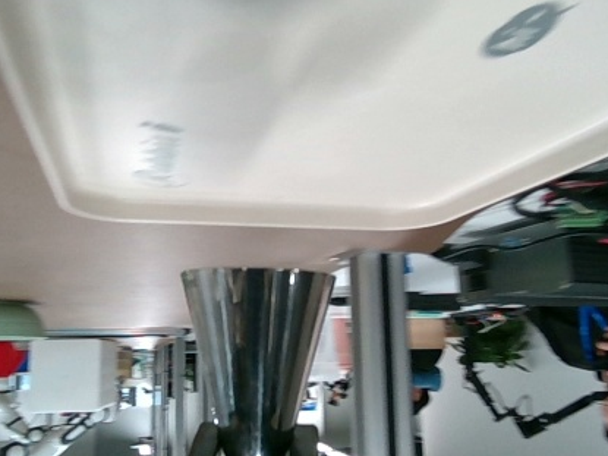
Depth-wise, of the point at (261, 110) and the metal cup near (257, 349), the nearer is the metal cup near (257, 349).
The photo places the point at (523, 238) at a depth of 44.4 centimetres.
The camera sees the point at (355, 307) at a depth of 48.7 centimetres.
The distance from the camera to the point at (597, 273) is 42.5 centimetres.
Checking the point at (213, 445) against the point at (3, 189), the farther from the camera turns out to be the point at (3, 189).
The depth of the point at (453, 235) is 41.2 centimetres.
